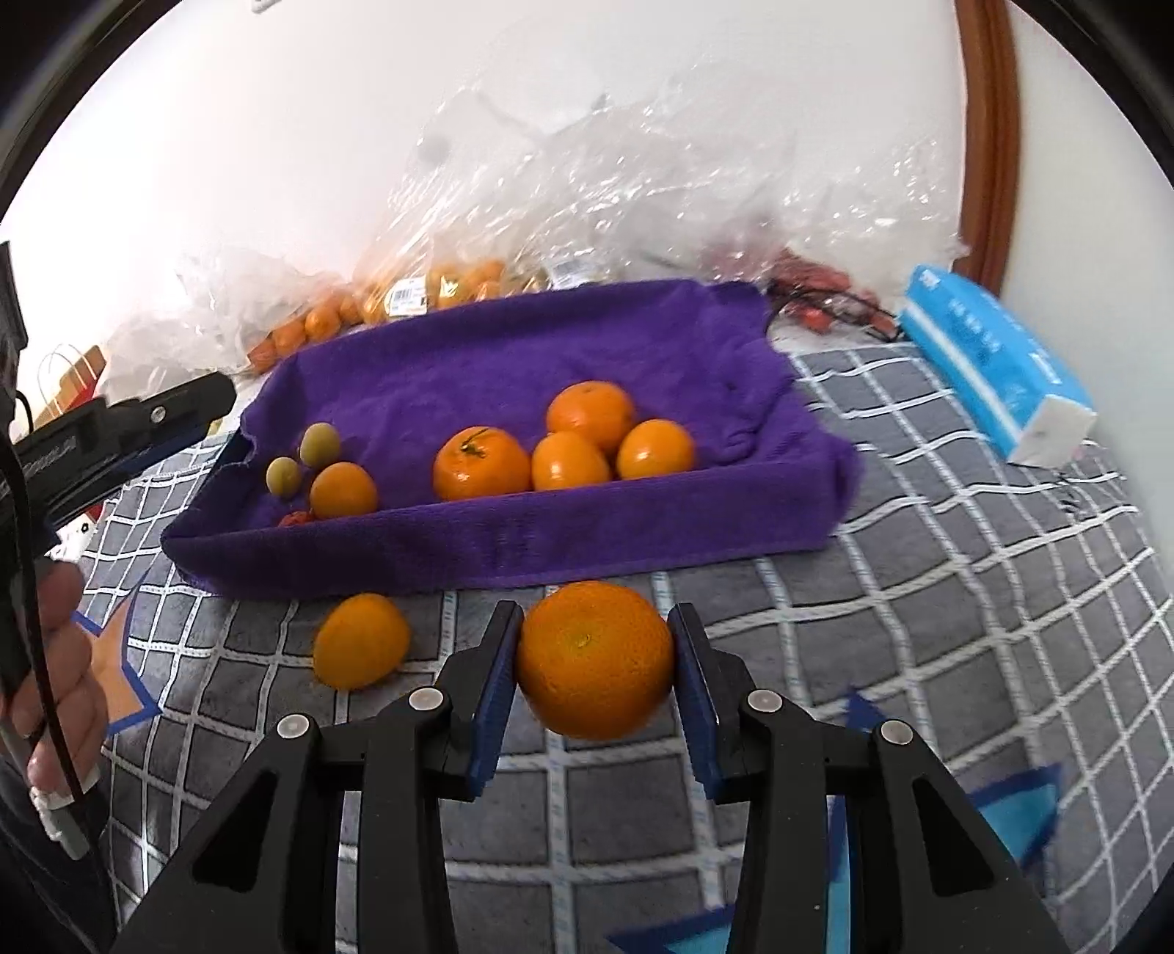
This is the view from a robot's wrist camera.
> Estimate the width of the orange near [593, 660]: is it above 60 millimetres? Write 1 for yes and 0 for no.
0
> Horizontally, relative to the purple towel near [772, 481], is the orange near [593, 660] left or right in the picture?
left
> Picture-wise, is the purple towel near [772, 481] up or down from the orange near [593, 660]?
up
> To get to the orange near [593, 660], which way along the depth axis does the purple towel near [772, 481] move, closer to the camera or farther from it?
closer
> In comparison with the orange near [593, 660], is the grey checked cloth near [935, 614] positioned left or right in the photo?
right
